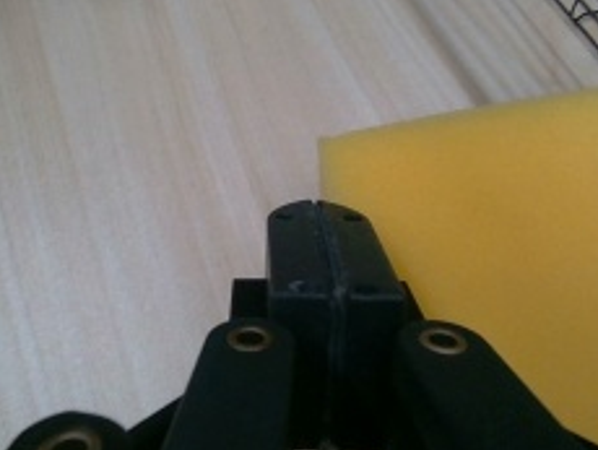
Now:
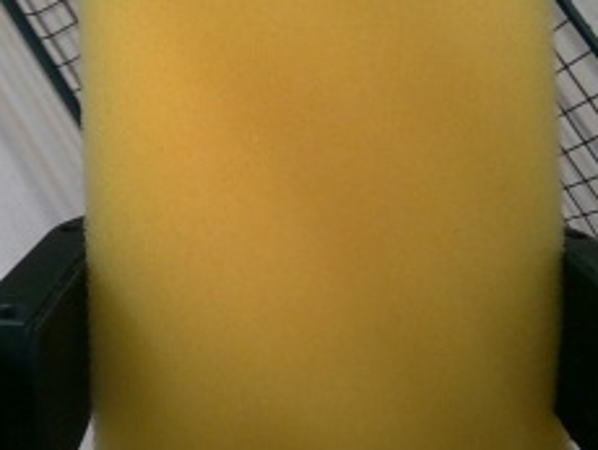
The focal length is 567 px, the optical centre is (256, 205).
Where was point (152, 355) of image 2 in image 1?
out of view
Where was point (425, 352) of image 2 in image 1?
out of view
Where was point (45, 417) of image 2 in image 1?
on the gripper
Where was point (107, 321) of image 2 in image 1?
out of view
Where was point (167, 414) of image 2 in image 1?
out of view
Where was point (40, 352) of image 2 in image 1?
on the gripper
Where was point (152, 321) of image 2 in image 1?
out of view
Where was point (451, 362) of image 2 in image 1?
out of view
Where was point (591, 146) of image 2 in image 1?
out of view
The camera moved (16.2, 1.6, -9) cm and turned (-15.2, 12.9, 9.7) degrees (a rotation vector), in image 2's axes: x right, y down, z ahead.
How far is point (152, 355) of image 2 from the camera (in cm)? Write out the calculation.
In image 1: out of view, so can't triangulate
Depth ≈ 7.5 cm
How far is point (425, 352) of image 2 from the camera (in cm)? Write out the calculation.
In image 1: out of view, so can't triangulate
Depth ≈ 7.5 cm
